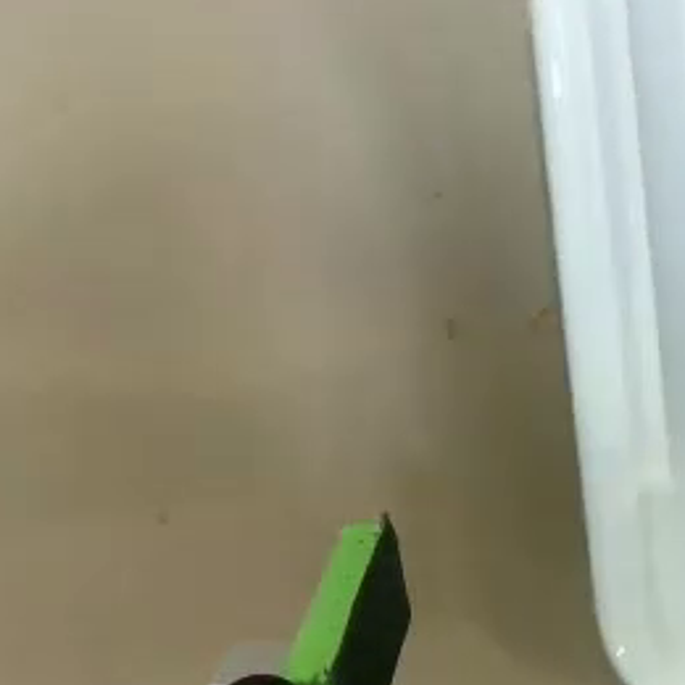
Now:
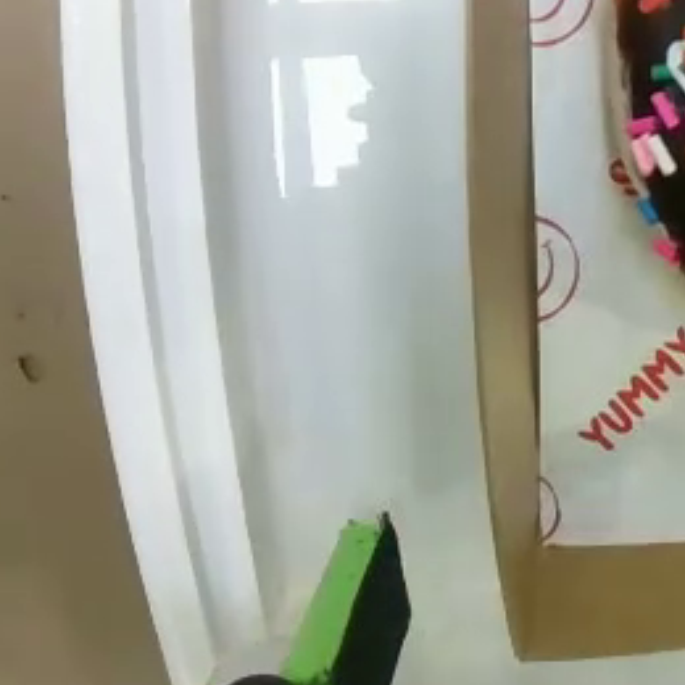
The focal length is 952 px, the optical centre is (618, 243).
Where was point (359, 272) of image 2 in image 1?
out of view
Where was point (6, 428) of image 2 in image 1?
[424, 382]
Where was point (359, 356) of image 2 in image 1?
out of view
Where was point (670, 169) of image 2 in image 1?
out of view
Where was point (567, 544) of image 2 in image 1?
out of view
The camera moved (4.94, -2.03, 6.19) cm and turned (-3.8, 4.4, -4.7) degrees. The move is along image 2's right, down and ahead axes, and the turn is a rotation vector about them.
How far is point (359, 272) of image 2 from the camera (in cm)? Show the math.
Match in image 1: out of view, so can't triangulate
Estimated depth ≈ 14.8 cm
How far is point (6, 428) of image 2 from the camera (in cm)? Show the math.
Match in image 1: (424, 382)
Lens distortion: too large to triangulate
Estimated depth ≈ 14.6 cm
